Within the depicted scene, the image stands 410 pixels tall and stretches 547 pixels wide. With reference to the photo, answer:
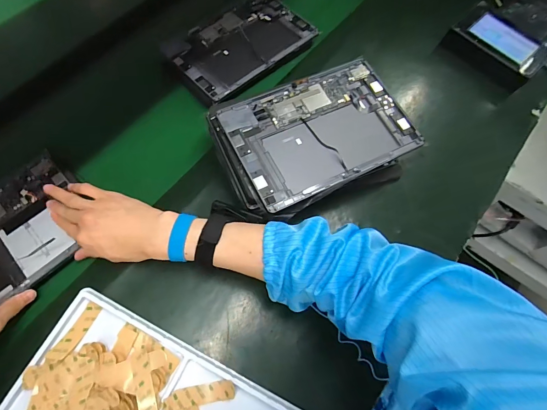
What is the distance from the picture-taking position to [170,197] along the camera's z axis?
1.507 feet

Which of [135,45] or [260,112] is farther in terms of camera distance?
[135,45]

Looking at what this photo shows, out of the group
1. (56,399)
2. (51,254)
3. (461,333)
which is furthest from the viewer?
(51,254)

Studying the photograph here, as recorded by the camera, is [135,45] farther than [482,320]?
Yes

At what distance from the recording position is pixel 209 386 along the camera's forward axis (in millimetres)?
374

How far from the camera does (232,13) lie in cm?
61.8

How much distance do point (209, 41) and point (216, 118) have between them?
0.231m

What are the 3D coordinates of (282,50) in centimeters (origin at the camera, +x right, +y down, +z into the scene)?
(1.3, -27.9, 58.7)

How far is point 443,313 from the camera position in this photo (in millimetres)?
269

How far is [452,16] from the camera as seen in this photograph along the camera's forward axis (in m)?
0.674

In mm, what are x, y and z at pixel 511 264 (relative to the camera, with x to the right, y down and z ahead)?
(491, 125, 722)

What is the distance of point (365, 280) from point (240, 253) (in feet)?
0.421

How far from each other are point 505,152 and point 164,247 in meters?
0.606

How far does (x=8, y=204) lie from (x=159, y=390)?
0.329m

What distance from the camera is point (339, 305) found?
0.330 metres

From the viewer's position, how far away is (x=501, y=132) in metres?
0.637

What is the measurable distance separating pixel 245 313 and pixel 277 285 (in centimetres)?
10.8

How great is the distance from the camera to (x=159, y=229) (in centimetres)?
35.4

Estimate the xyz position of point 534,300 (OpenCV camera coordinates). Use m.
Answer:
(0.554, 0.206, 0.745)

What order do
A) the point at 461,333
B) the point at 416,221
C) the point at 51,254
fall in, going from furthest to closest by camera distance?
the point at 416,221 > the point at 51,254 > the point at 461,333

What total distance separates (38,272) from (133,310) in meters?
0.134

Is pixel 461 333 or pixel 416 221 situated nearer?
pixel 461 333

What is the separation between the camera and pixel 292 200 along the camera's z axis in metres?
0.420
